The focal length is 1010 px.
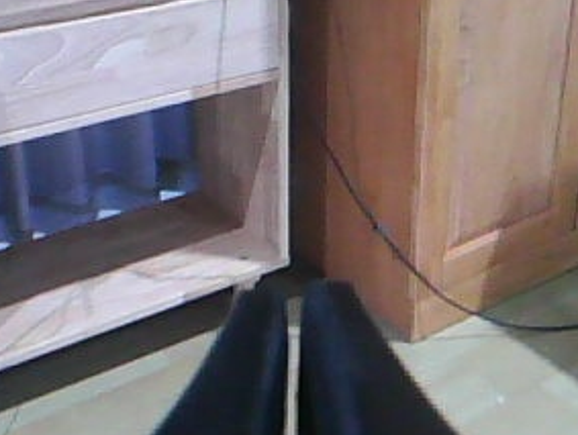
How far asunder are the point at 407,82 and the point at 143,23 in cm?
40.9

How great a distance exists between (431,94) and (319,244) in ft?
1.49

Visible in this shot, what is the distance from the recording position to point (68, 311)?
1598mm

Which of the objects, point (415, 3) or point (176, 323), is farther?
point (176, 323)

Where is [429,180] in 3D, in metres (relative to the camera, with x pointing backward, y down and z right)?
(-1.581, -0.057, 0.220)

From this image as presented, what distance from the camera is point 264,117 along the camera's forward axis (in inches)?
64.55

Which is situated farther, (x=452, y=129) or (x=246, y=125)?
(x=246, y=125)

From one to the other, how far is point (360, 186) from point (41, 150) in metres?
0.58

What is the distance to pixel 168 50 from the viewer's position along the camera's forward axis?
141.0 centimetres

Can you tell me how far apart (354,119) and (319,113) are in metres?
0.09

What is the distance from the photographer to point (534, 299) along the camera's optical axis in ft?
6.01

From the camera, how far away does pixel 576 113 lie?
1730 millimetres

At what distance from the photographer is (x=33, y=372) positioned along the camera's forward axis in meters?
1.66

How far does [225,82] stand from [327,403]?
4.634 feet

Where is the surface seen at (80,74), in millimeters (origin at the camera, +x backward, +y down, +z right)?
(-1351, -192, -281)

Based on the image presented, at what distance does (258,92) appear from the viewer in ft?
5.36

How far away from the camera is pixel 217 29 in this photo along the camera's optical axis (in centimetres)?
143.9

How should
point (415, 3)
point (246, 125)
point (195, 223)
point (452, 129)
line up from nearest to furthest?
point (415, 3) → point (452, 129) → point (246, 125) → point (195, 223)

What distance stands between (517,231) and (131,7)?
31.39 inches

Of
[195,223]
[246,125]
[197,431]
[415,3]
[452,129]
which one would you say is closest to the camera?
[197,431]

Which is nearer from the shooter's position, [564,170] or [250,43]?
[250,43]

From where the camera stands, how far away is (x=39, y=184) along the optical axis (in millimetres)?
1847

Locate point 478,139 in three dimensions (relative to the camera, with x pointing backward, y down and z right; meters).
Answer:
(-1.608, -0.123, 0.302)
